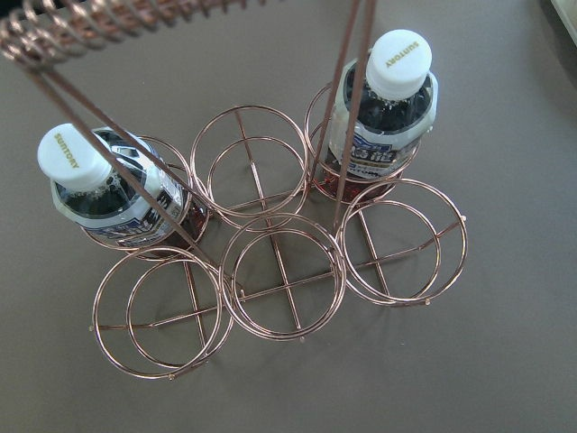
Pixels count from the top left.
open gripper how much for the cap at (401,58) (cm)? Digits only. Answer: 3.0
